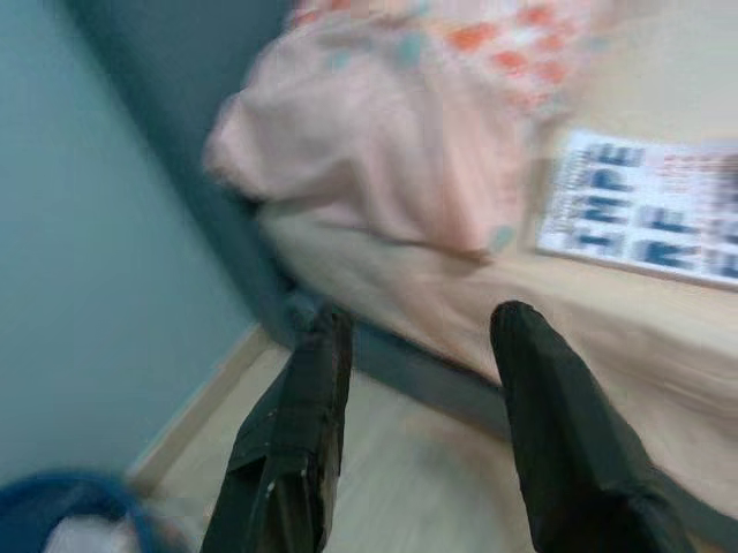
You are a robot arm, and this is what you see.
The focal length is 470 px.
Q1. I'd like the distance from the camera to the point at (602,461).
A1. ~62 mm

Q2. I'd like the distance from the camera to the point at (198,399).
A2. ~824 mm

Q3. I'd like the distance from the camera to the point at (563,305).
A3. ~412 mm

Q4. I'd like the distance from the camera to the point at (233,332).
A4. ~843 mm

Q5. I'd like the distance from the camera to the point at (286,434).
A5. ~65 mm

